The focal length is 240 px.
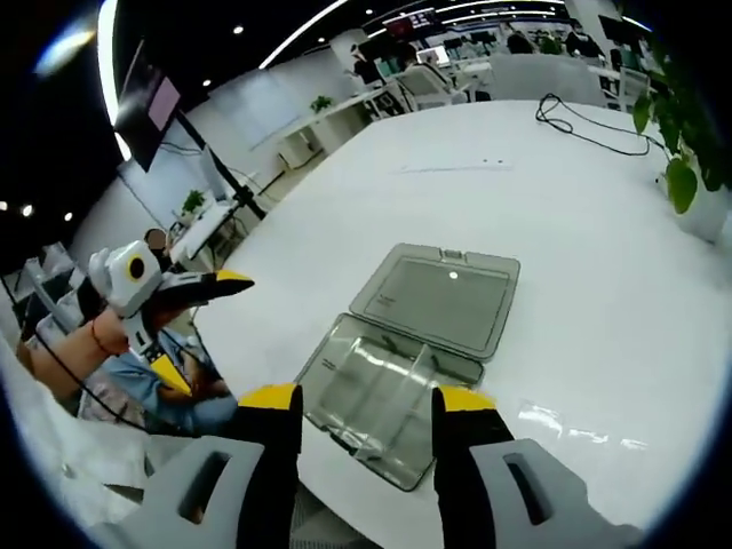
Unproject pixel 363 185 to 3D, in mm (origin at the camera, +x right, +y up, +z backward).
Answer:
(-8, 233, -567)

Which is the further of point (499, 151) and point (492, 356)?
point (499, 151)

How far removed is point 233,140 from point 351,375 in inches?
209.75

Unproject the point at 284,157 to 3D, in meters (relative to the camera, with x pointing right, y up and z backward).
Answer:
(-1.740, 2.595, -4.442)

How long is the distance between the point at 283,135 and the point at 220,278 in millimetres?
5101

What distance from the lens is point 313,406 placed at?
0.814 ft

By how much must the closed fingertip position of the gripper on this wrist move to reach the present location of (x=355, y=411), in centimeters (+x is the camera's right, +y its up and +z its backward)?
(-1.6, -7.7, -10.2)

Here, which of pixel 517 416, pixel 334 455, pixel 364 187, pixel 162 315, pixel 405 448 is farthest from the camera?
pixel 364 187

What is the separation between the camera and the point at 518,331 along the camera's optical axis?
0.665ft

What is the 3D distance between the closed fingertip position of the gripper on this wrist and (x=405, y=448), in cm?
11.2

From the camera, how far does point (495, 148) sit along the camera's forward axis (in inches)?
16.86

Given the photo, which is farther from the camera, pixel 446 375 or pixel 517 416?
pixel 446 375

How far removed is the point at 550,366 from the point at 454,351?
0.331 ft

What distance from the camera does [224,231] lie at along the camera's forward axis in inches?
110.83

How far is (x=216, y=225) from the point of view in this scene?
70.0 centimetres

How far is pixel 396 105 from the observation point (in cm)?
331.4

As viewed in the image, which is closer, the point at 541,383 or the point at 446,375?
the point at 541,383

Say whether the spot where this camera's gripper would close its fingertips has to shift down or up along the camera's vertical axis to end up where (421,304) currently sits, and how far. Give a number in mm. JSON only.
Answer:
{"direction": "up", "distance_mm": 35}

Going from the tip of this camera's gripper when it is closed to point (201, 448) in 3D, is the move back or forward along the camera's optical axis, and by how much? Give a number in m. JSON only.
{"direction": "back", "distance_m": 0.081}

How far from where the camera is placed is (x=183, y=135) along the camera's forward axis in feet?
10.023

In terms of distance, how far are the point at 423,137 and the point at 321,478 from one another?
809 millimetres

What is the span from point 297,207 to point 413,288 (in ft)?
1.759

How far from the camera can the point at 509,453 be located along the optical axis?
45mm

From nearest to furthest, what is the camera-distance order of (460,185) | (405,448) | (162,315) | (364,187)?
(405,448), (162,315), (460,185), (364,187)

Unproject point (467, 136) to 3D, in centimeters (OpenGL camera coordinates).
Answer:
(26.7, 38.0, -52.0)

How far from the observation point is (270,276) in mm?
490

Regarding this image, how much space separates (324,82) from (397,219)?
20.782ft
